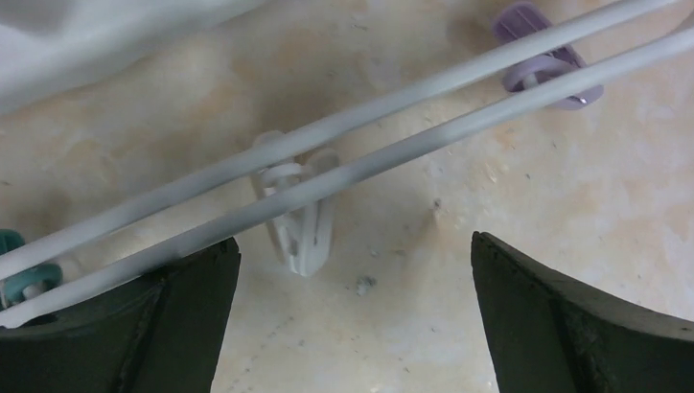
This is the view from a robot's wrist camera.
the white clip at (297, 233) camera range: 0.152 m
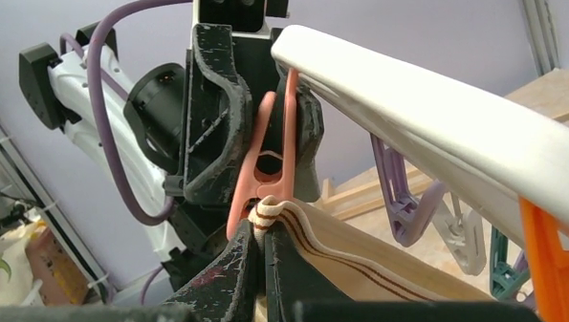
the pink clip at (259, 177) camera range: 0.150 m
